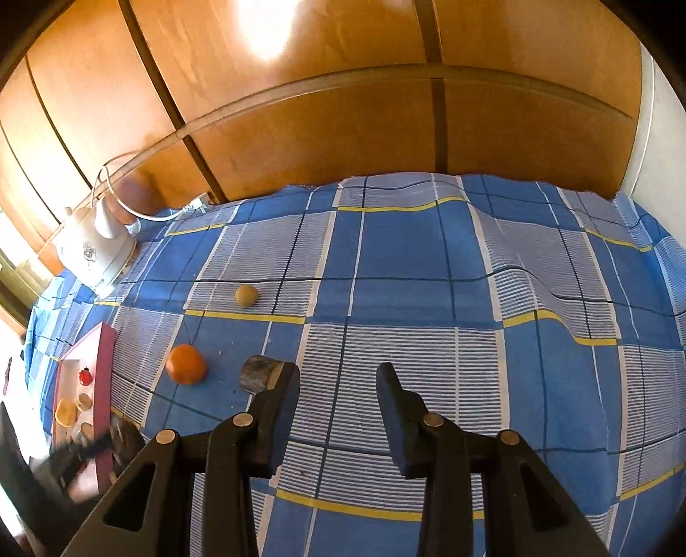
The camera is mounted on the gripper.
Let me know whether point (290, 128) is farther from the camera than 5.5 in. yes
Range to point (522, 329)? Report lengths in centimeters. 17.2 cm
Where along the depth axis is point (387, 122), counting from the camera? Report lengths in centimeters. 28.9 cm
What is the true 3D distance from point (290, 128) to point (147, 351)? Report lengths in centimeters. 35.6 cm
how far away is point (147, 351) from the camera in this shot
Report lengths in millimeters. 263 mm
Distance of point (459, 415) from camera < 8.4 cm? no
